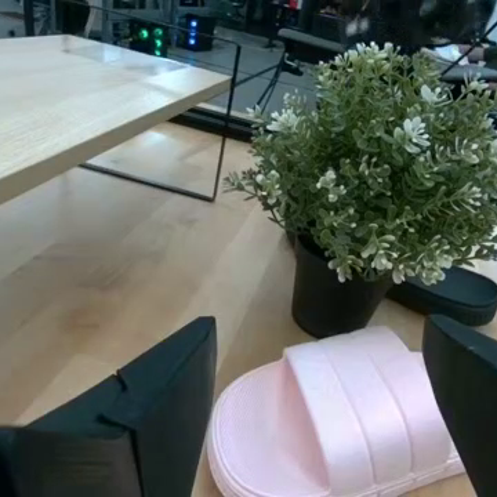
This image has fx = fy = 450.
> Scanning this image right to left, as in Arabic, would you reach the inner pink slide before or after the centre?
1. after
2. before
2
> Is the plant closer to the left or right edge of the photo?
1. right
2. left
1
